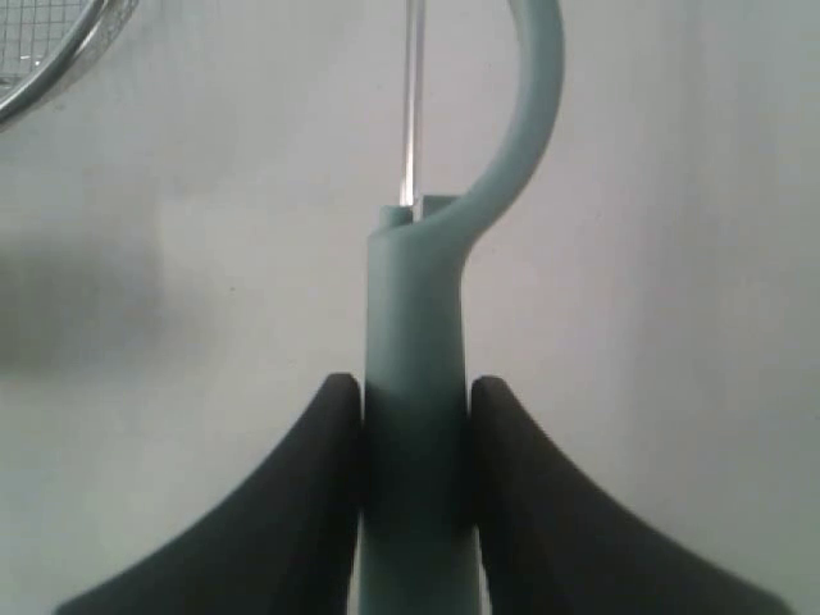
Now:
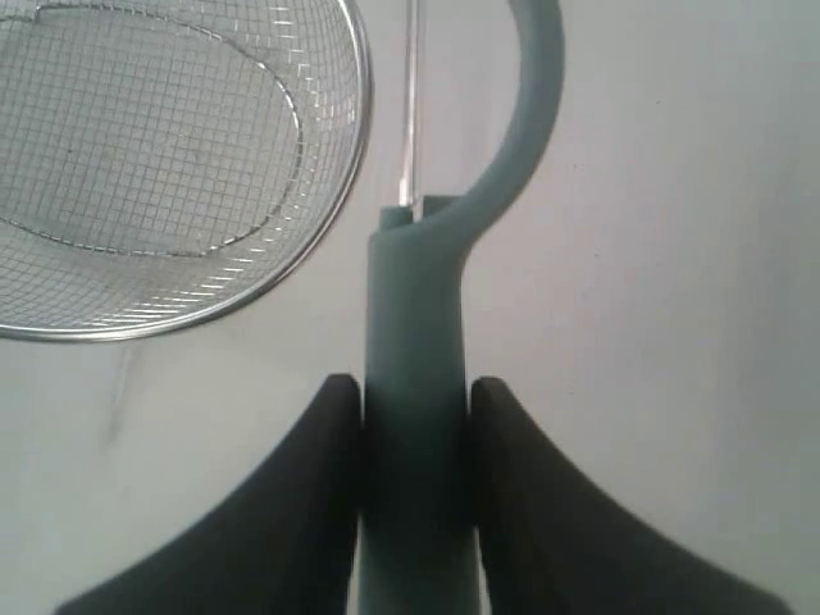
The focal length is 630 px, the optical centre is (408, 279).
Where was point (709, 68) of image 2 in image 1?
out of view
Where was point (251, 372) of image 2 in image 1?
[131, 211]
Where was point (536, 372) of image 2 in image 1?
[477, 142]
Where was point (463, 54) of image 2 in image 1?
out of view
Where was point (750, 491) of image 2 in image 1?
[758, 233]
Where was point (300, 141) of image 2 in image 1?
out of view
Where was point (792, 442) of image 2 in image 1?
[805, 162]
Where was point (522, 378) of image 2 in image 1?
[461, 153]
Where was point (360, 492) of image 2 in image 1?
on the gripper
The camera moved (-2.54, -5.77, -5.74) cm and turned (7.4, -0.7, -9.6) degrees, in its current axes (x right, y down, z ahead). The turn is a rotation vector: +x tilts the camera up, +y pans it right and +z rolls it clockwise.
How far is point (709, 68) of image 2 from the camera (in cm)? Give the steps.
Same point in image 1: out of view, so can't triangulate
Depth by eye ≈ 29.9 cm
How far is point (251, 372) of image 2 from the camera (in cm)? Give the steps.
Same point in image 1: (131, 211)
Lens distortion: small
With the camera's turn undone = (131, 211) rotated by (-7.4, 0.7, 9.6) degrees = (151, 249)
Disparity in y = 249 - 372 = -123 px
Pixels from centre = 249 - 279 = -30 px
Depth = (focal length × move down - pixels from centre × move ahead) / disparity = (630 × (-5.77) - (-30) × (-5.74)) / (-123) = (-3635.1 - 172.2) / (-123) = -3807.3 / (-123) = 31.0 cm
